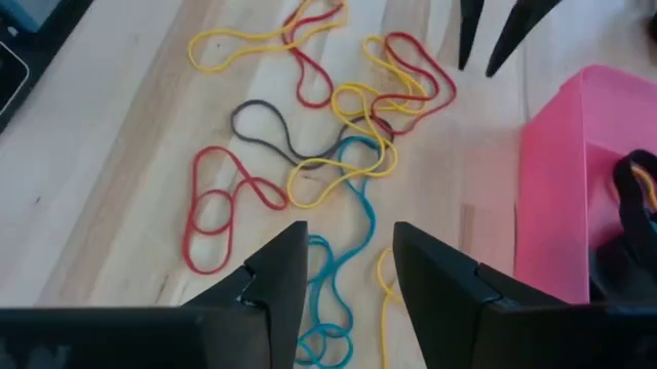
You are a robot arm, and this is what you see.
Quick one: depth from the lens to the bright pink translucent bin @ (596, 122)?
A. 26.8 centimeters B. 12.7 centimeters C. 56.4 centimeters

A

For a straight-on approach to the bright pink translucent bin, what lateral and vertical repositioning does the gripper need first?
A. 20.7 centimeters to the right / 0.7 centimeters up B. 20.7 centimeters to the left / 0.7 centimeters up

A

